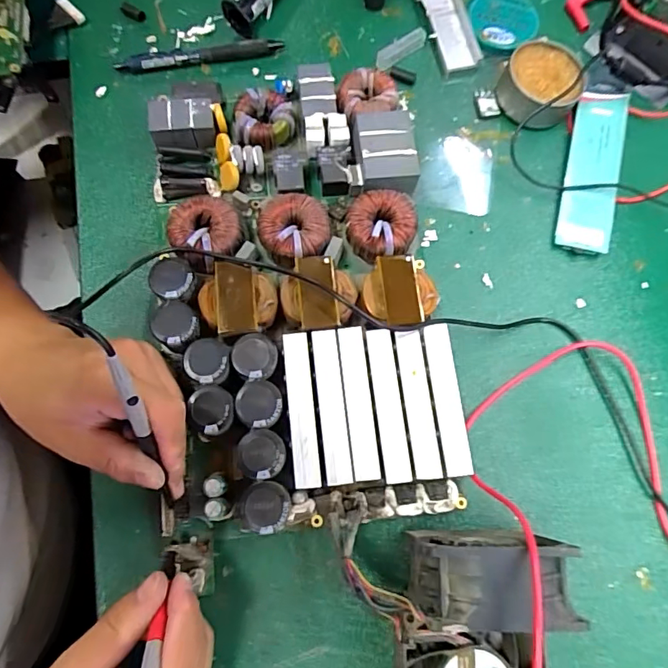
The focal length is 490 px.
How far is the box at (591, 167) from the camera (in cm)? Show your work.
Edges: (605, 94), (579, 251)
Actual span ≈ 12.8 cm
Span in the image = √((605 - 579)² + (251 - 94)²) = 159 px
Distance = focal length × actual span / span in the image = 490 × 12.8 / 159 = 39.4 cm
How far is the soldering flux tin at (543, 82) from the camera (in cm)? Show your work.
Edges: (539, 38), (539, 129)
Actual span ≈ 7.5 cm
Span in the image = 129 - 38 = 91 px
Distance = focal length × actual span / span in the image = 490 × 7.5 / 91 = 40.4 cm
